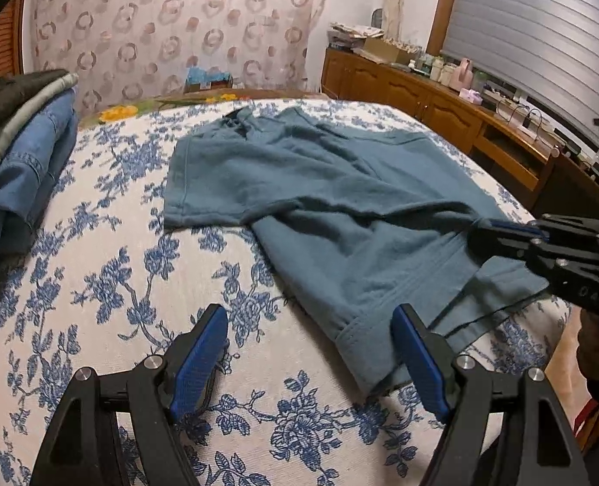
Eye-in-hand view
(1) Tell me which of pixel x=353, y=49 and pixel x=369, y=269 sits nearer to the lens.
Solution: pixel x=369, y=269
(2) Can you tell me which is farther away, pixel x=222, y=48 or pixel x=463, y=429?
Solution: pixel x=222, y=48
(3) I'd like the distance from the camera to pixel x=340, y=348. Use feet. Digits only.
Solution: 0.4
